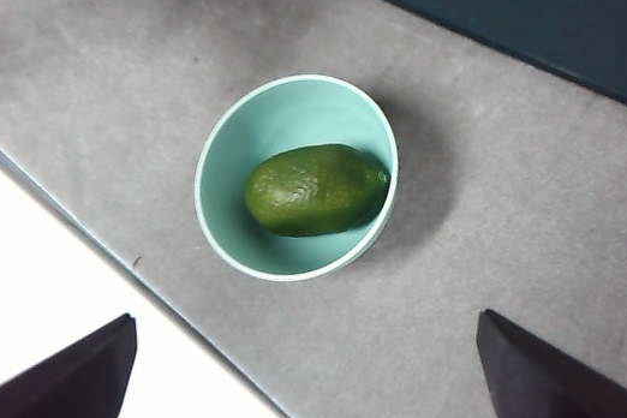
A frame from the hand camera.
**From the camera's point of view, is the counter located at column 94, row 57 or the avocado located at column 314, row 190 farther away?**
the counter

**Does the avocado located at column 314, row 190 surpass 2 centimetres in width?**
yep

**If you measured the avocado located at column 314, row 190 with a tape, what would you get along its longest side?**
84 millimetres

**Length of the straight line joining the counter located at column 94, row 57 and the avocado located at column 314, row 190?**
267 millimetres

